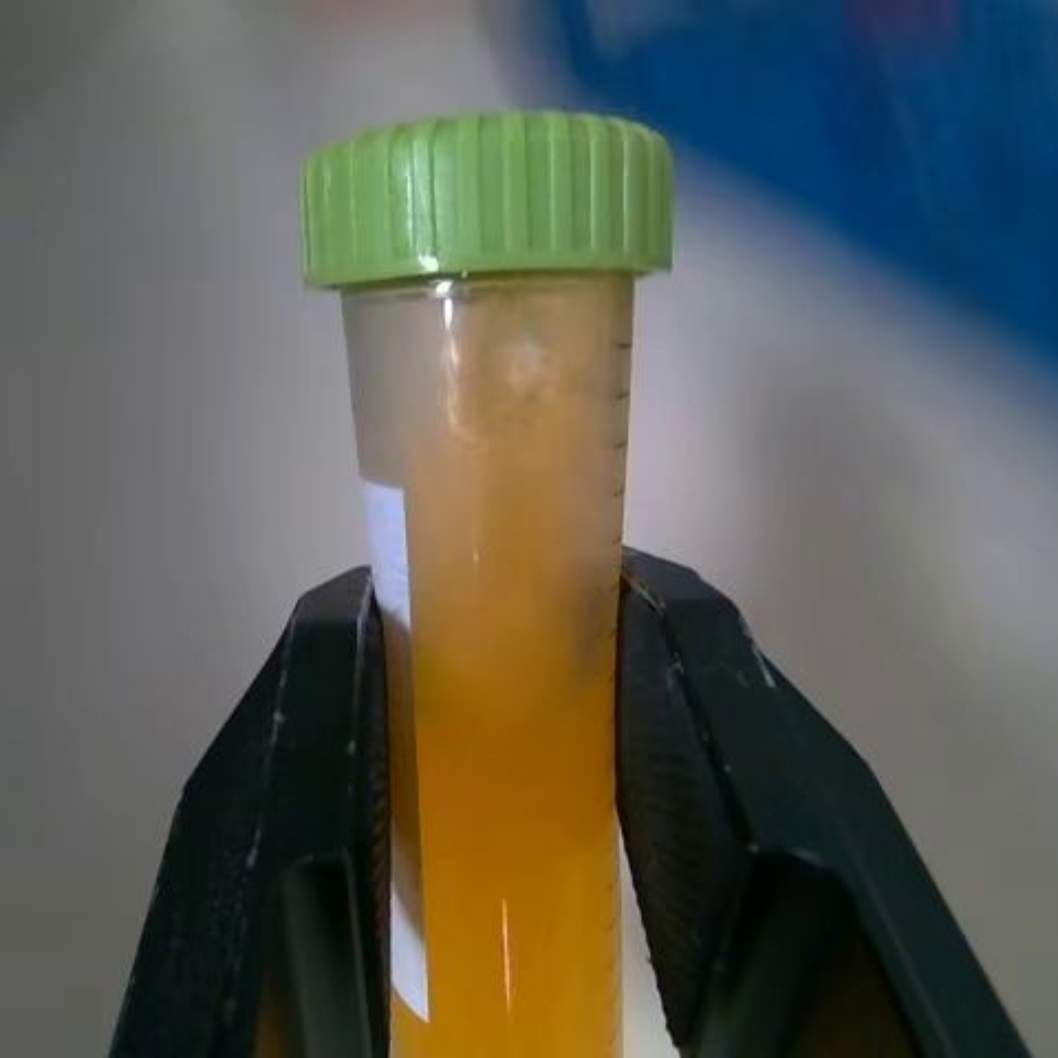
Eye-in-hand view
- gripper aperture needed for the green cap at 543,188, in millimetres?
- about 12 millimetres
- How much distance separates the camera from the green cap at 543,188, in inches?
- about 2.7 inches
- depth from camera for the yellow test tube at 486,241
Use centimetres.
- about 6.8 centimetres
